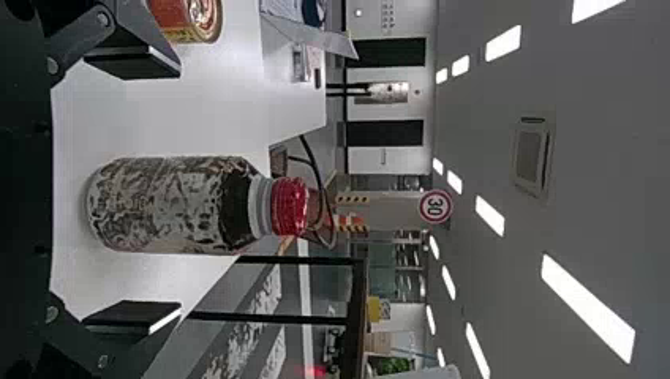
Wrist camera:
Can you estimate how long the red cap at [289, 206] is?

1.5 in, roughly.

Across, is the red cap at [289, 206] bigger than 2 in? Reply YES or NO.

NO

Camera distance of the red cap at [289, 206]?

8.5 in.

